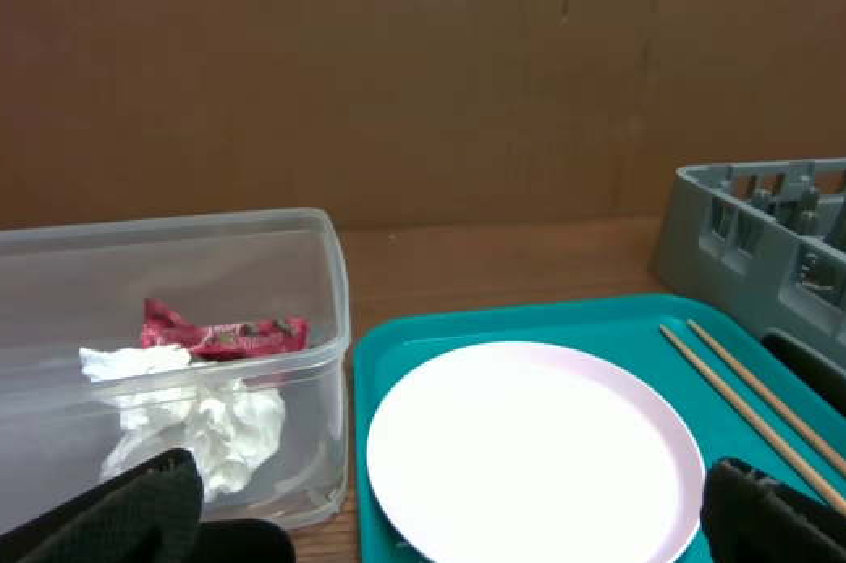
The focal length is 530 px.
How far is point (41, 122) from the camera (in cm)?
51.2
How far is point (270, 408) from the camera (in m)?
0.241
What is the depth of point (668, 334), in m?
0.422
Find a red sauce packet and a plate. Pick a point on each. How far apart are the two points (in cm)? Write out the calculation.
Red sauce packet: pixel (224, 342), depth: about 34.1 cm
Plate: pixel (537, 466), depth: about 30.2 cm
Difference in the image plane: about 20.9 cm
Depth difference = 34.1 - 30.2 = 3.9 cm
Total distance = sqrt(difference in the image plane^2 + depth difference^2) = sqrt(20.9^2 + 3.9^2) = 21.3 cm
